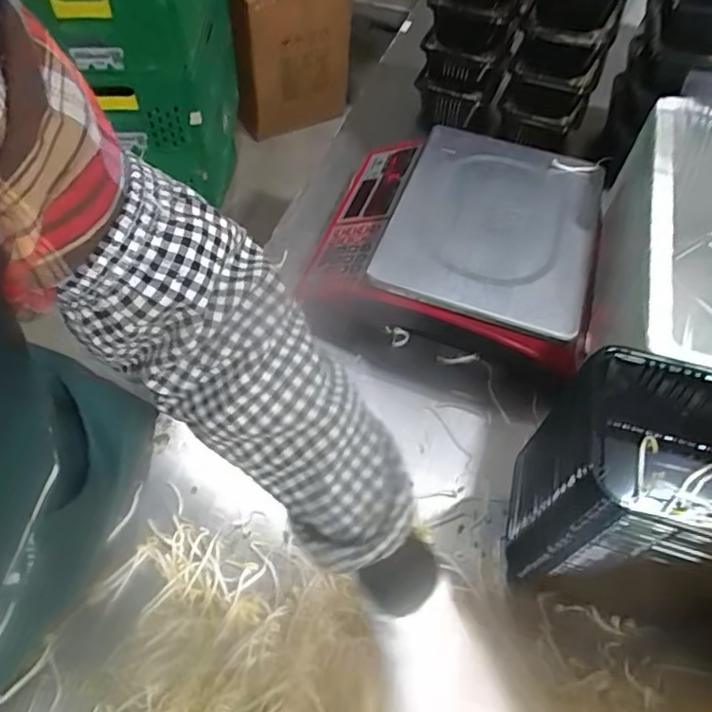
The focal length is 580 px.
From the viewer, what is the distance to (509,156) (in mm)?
737

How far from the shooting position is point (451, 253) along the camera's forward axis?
0.629 meters

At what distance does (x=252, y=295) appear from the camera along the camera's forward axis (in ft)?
1.073

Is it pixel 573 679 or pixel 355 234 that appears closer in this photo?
pixel 573 679

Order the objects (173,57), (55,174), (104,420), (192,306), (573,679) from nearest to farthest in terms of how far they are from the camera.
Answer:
(55,174) → (192,306) → (104,420) → (573,679) → (173,57)

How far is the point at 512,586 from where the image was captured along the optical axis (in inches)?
21.99

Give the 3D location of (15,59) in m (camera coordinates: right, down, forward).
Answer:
(-0.122, -0.107, 0.196)

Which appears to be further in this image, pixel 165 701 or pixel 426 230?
pixel 426 230

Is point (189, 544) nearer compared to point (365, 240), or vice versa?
point (189, 544)

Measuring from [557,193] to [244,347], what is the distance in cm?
52.5

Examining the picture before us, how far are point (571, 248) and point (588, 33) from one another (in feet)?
1.035

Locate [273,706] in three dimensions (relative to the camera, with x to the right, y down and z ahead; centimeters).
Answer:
(-6.4, 26.5, 45.6)

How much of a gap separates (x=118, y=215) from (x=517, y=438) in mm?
503

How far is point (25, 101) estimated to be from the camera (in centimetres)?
20.1

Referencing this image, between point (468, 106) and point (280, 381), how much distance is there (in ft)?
2.394

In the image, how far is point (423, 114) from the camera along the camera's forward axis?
954 mm

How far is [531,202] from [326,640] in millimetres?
517

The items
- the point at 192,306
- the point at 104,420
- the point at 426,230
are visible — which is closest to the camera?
the point at 192,306

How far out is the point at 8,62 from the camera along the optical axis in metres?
0.195

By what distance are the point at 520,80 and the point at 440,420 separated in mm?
517

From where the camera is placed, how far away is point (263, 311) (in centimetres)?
32.2

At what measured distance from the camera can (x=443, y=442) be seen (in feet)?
2.072

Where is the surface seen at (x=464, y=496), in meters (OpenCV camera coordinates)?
(0.107, 0.139, 0.603)
